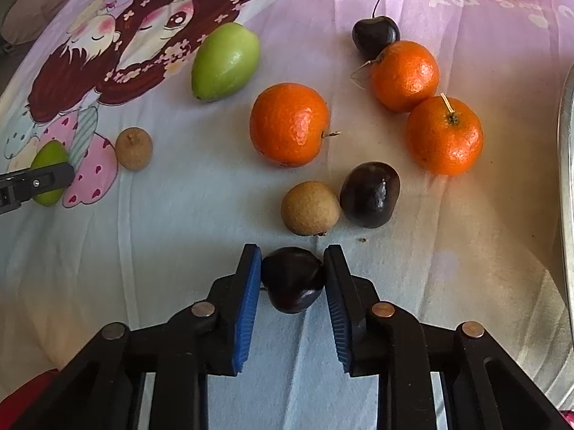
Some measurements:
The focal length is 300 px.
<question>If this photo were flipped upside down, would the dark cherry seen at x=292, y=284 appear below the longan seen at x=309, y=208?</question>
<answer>no</answer>
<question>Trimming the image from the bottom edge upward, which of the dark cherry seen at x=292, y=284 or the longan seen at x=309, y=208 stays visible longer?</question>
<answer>the longan</answer>
